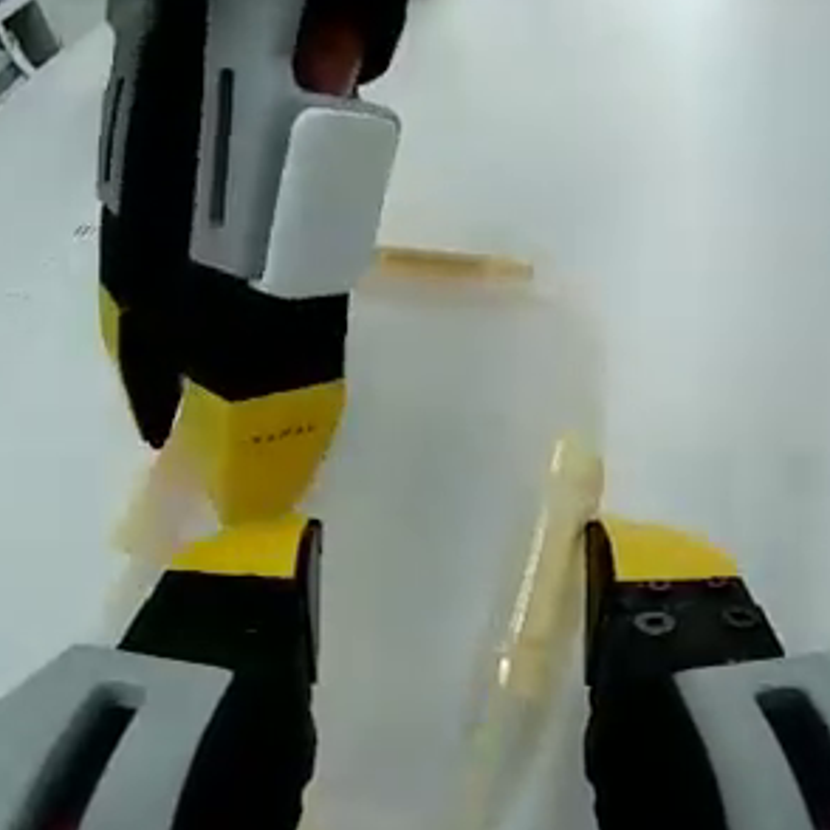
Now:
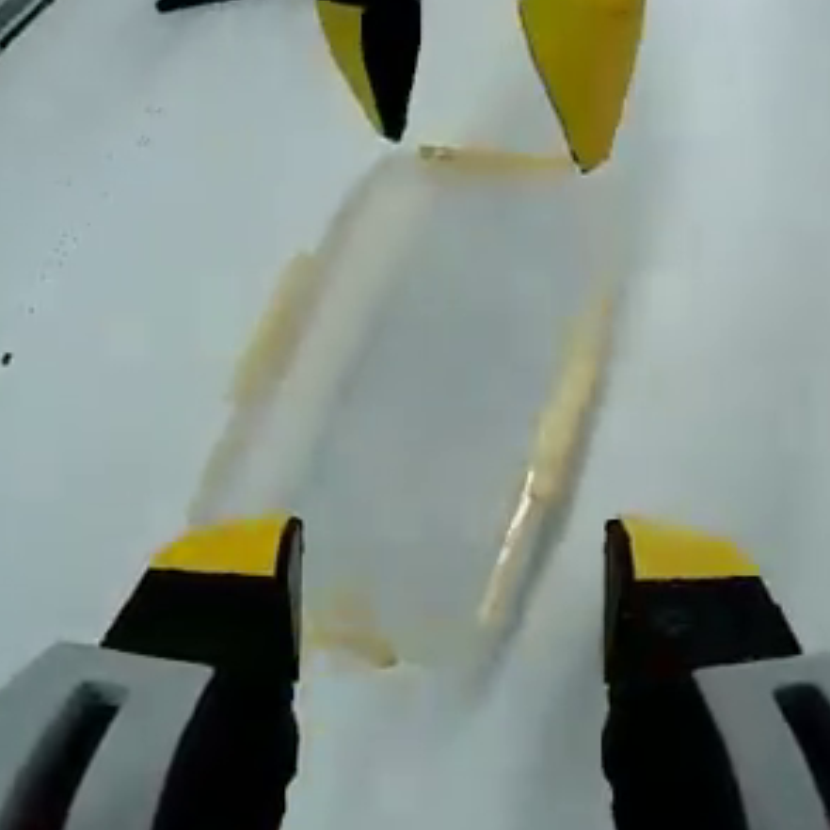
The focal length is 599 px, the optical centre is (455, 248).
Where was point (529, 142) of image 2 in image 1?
[490, 239]
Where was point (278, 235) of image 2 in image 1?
hidden
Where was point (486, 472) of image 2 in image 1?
[445, 625]
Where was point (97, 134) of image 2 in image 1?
[39, 228]
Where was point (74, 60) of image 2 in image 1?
[27, 150]
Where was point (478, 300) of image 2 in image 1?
[432, 422]
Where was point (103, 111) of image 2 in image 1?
[47, 204]
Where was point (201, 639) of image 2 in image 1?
on the gripper
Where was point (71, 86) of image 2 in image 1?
[21, 176]
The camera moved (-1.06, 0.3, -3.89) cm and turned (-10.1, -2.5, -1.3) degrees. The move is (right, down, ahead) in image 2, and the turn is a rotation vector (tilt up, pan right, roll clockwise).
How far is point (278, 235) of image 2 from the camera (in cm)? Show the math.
Same point in image 1: hidden, so can't triangulate
Depth ≈ 32.9 cm
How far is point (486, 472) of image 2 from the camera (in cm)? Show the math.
Same point in image 1: (445, 625)
Lens distortion: too large to triangulate
Depth ≈ 22.9 cm
